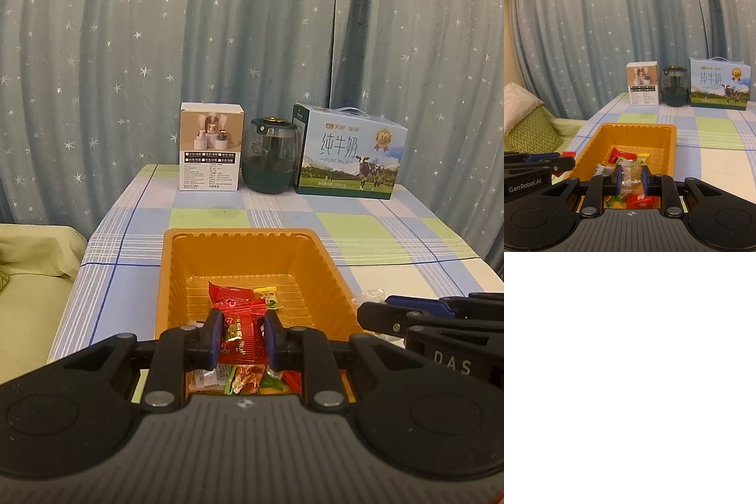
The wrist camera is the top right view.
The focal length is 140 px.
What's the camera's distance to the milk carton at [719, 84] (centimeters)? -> That's 50.1 cm.
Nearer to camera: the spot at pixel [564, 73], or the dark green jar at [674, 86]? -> the dark green jar at [674, 86]
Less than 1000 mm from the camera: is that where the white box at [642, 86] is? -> yes
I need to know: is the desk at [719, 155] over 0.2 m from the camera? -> yes
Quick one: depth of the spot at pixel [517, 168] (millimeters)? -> That's 84 mm.
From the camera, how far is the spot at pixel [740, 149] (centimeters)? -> The spot at pixel [740, 149] sits about 33.3 cm away.
